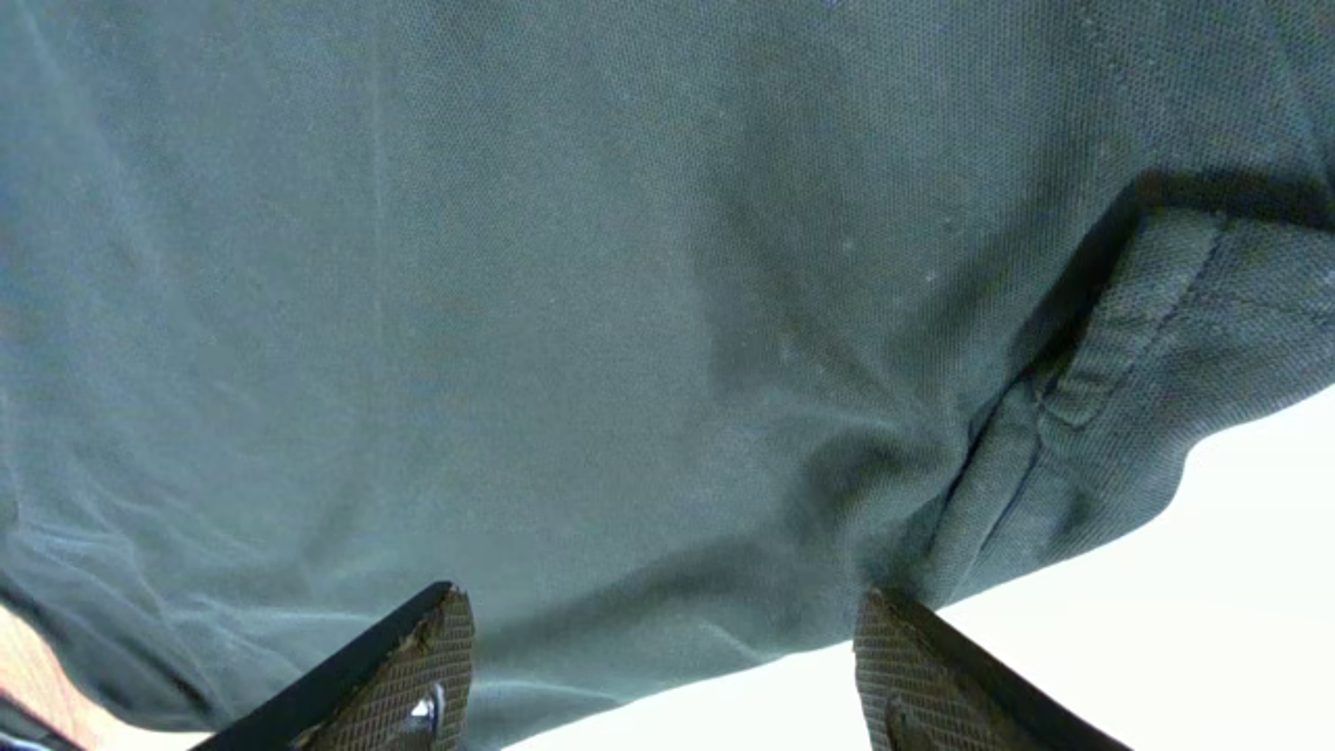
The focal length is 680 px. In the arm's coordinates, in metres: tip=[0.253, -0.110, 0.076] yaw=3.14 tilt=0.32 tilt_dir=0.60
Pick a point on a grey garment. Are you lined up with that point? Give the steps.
Grey garment: pixel (664, 316)
Going straight down, the gripper lands at: (757, 318)
Gap right in the image ~ -0.024 m
Gap up in the image ~ -0.004 m
Image right, in the arm's axes = (cos(yaw), sin(yaw)) = (cos(3.14), sin(3.14)) = (-1.000, 0.002)
Image up, in the arm's axes = (-sin(yaw), cos(yaw)) = (-0.002, -1.000)
Move = gap right * image right + gap up * image up = -0.024 * (-1.000, 0.002) + (-0.004) * (-0.002, -1.000) = (0.024, 0.004) m
New position = tip + move = (0.253, -0.110) + (0.024, 0.004) = (0.277, -0.106) m
Length of the move = sqrt(0.024**2 + 0.004**2) = 0.024 m
Lined up (within 0.02 m)? 0.024 >= 0.02, so no
